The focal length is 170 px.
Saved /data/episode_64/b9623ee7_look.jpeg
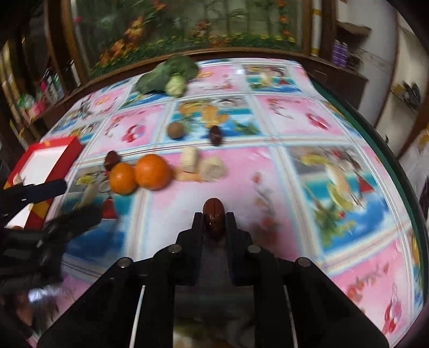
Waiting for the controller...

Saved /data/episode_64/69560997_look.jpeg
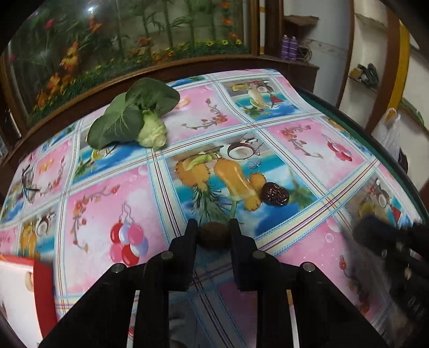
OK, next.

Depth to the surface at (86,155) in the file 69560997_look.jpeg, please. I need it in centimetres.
19.8 cm
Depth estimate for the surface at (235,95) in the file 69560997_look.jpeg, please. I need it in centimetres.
26.3 cm
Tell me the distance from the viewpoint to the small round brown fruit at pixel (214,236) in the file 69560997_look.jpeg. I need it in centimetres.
10.6 cm
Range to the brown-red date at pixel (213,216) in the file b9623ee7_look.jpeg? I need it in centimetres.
10.9 cm
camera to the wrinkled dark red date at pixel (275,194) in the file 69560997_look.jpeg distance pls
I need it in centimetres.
13.7 cm
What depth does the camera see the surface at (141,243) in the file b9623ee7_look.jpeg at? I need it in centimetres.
11.5 cm
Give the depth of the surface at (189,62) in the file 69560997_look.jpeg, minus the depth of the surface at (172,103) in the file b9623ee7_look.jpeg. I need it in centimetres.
51.4 cm
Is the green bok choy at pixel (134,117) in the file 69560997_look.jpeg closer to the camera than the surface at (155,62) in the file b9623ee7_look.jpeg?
yes
